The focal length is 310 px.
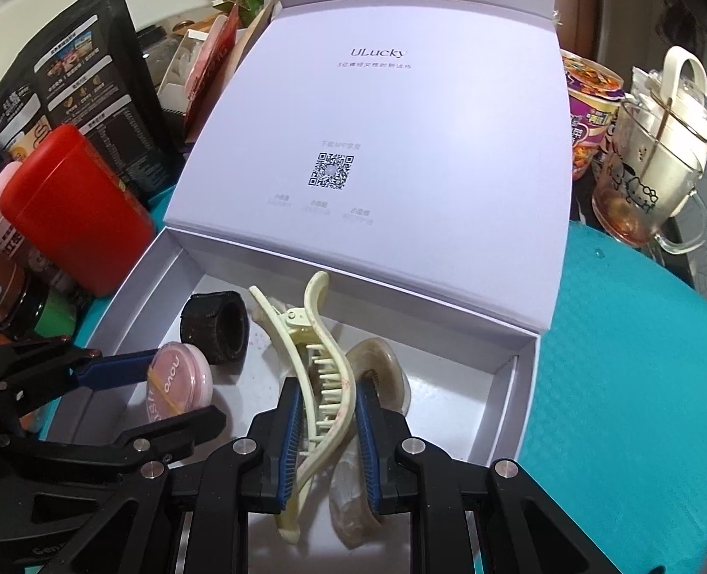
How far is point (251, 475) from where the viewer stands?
65 millimetres

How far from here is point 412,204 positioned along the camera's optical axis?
127 mm

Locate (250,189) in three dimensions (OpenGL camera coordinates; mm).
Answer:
(-54, 53, -152)

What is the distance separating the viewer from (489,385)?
15.0cm

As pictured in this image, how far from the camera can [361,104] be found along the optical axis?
0.466ft

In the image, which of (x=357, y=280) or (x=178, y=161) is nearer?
(x=357, y=280)

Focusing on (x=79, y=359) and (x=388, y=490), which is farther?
(x=79, y=359)

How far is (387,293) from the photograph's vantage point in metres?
0.131

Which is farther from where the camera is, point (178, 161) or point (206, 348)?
point (178, 161)

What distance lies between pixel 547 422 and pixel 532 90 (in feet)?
0.581

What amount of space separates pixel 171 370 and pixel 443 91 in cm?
19.7

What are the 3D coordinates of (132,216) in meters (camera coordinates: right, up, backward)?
(-0.194, 0.066, -0.217)

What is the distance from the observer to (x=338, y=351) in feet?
0.371

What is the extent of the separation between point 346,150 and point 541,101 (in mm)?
108

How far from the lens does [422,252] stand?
0.404 ft

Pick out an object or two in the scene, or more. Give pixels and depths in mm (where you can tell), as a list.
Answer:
- glass pitcher [646,174]
- compact [181,381]: 125 mm
- teal mat [635,365]
- noodle cup [588,114]

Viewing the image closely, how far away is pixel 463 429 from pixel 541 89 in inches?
7.29

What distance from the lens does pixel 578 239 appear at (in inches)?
6.95
